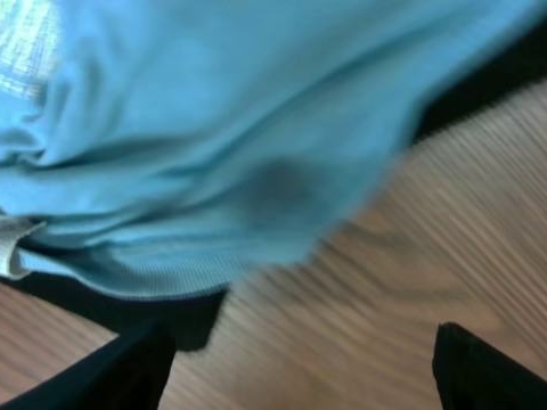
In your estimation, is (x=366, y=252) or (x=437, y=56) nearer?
(x=437, y=56)

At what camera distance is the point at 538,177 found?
0.125 meters

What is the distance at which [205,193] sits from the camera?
146 mm

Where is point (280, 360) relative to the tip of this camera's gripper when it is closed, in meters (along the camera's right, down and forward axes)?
(-0.004, 0.038, 0.076)

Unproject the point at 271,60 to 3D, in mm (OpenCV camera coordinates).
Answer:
(0, -49, 126)

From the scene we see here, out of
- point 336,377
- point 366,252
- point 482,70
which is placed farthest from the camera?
point 336,377

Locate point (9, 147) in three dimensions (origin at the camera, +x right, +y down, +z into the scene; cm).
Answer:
(-10.1, -2.2, 14.9)

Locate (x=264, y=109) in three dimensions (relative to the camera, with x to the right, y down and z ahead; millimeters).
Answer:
(-3, -34, 132)

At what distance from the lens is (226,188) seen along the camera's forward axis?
0.144m

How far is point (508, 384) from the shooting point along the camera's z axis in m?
0.060

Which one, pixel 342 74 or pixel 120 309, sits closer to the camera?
pixel 342 74

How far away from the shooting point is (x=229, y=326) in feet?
0.551

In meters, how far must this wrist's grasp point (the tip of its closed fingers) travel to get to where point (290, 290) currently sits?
0.062

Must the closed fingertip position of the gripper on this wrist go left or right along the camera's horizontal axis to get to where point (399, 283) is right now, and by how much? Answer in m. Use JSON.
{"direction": "right", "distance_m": 0.045}

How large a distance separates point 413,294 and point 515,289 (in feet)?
0.135

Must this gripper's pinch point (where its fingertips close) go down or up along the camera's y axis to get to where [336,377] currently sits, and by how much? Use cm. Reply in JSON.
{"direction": "down", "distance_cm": 4.7}

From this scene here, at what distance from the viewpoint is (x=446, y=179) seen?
131 mm

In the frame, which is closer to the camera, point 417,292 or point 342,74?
point 342,74

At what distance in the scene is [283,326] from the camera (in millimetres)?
164

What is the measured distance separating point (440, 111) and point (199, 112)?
3.33 inches

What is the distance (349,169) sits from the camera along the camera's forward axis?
0.135 m

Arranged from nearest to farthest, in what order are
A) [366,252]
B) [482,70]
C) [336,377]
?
[482,70], [366,252], [336,377]

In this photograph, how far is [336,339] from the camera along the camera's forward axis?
0.163 m

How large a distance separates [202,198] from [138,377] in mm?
77

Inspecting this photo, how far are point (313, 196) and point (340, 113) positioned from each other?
0.105 feet

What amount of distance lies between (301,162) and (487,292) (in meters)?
0.093

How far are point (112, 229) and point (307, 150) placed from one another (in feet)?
0.281
